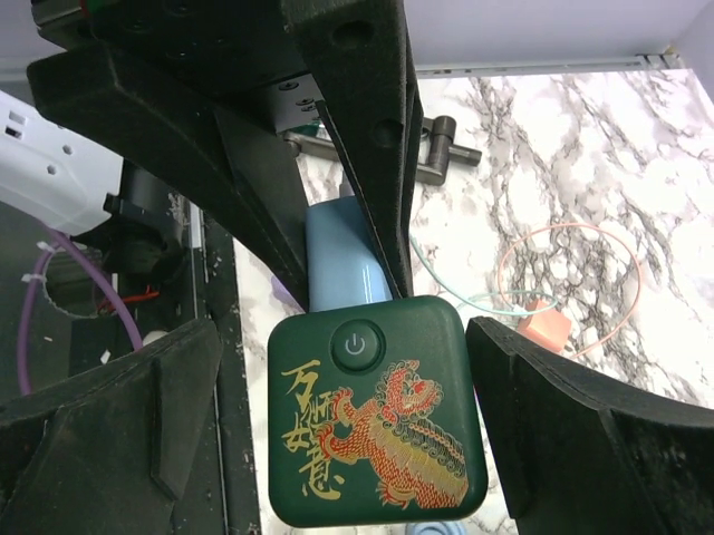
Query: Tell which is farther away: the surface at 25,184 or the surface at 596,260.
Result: The surface at 596,260 is the farther one.
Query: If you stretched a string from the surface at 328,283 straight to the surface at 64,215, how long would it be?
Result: My estimate is 25.2 cm.
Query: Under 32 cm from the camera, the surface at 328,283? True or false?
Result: true
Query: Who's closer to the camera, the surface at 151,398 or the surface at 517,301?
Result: I'd say the surface at 151,398.
